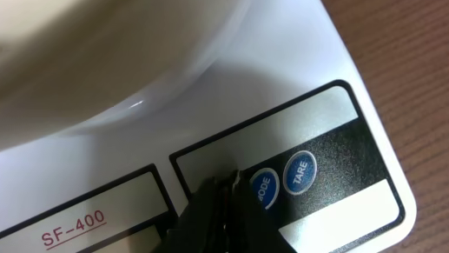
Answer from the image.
Find the true width of the blue TARE button at <300, 169>.

1 centimeter

Estimate how far from the lens the blue TARE button at <300, 169> is.
(A) 2 centimeters
(B) 6 centimeters
(C) 3 centimeters
(D) 10 centimeters

(D) 10 centimeters

